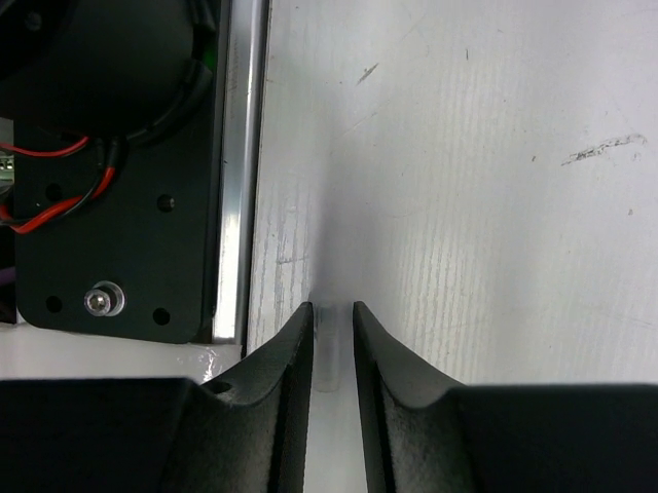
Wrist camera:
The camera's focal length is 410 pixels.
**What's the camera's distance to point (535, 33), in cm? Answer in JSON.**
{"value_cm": 13.4}

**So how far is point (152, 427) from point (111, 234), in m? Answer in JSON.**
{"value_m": 0.125}

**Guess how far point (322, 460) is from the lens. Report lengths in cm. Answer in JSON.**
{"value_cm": 16.0}

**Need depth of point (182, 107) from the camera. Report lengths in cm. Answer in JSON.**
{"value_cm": 12.4}

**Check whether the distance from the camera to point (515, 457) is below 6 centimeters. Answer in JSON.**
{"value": true}

